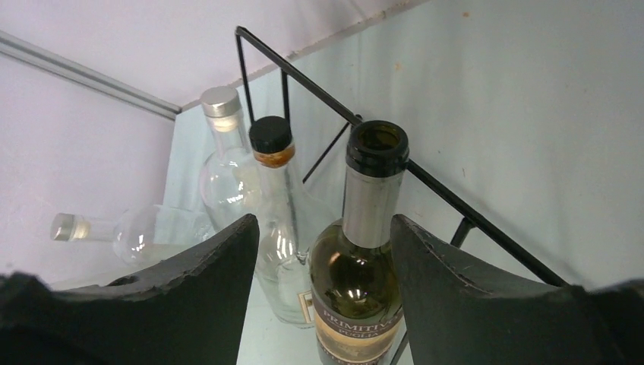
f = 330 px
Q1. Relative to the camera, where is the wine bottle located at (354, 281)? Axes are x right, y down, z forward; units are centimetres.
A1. [1.8, 6.0, 19.9]

